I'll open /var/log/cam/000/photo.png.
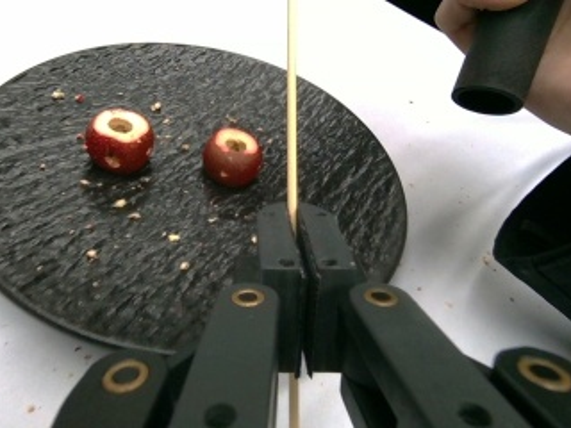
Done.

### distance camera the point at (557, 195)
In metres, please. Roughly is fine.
roughly 0.19 m

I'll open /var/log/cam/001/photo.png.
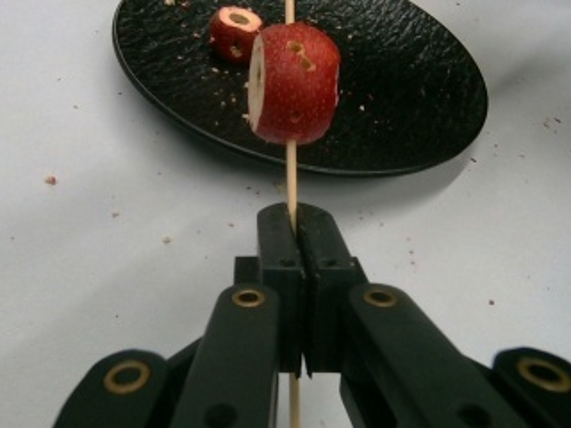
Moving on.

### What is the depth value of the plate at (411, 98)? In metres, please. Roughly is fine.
roughly 0.22 m

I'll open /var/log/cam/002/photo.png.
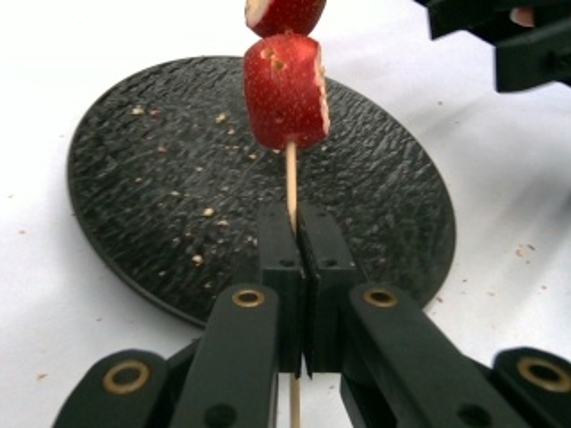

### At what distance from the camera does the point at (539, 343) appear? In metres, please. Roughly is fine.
roughly 0.21 m

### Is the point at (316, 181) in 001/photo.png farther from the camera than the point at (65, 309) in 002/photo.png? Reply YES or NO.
YES

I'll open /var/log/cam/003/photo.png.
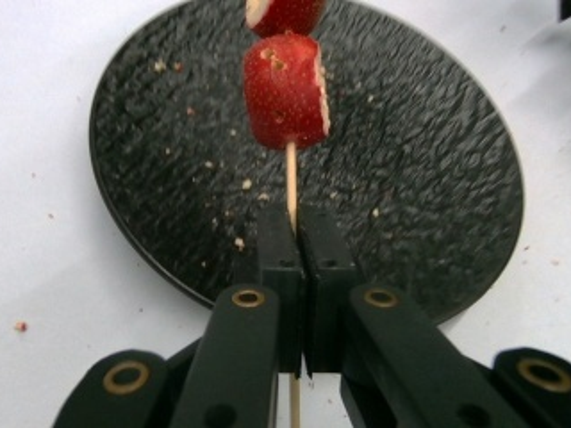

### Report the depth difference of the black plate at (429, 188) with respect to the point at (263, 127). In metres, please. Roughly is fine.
roughly 0.10 m

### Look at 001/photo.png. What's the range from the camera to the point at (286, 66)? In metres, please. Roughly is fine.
roughly 0.08 m

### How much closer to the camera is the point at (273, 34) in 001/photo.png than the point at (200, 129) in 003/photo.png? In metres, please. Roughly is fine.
0.10 m

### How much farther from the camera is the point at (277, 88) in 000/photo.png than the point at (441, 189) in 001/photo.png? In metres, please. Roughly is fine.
0.05 m

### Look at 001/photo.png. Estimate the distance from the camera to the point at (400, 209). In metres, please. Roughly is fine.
roughly 0.19 m

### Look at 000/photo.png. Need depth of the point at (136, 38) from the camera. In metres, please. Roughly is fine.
roughly 0.28 m

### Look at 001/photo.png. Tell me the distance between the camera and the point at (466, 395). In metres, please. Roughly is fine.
roughly 0.05 m

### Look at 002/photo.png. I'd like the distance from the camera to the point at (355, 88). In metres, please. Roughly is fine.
roughly 0.33 m

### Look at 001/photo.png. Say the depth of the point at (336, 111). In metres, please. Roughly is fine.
roughly 0.20 m

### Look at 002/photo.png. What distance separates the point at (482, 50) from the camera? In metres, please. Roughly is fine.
roughly 0.45 m

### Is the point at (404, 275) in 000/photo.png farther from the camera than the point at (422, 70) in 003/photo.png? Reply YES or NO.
NO

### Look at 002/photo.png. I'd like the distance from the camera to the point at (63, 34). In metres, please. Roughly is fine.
roughly 0.27 m

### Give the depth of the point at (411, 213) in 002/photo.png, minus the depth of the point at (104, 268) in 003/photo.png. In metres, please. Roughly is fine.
0.07 m

